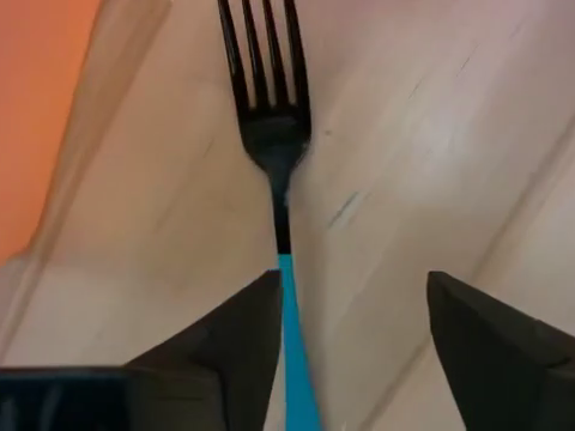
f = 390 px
Need depth of the point at (53, 286) from the camera. Use a full sentence.
From the lens, the point at (53, 286) is about 15.8 centimetres away.
Please tell me the depth of the point at (205, 277) as seen from the camera. Use a full sentence.
The camera is separated from the point at (205, 277) by 15.1 centimetres.
What's the depth of the point at (461, 184) in this frame? Use a full sentence.
Along the camera's viewing axis, the point at (461, 184) is 13.5 centimetres out.
